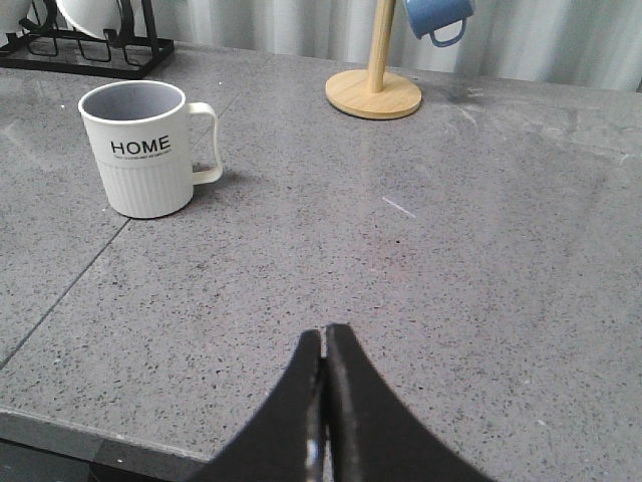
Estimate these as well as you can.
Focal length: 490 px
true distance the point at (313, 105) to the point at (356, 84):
0.071 m
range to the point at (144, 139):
0.389 m
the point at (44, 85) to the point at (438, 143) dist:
0.510 m
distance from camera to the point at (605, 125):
0.624 m
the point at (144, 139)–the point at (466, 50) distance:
0.579 m
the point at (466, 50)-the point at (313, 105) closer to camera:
the point at (313, 105)
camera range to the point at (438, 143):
0.570 m
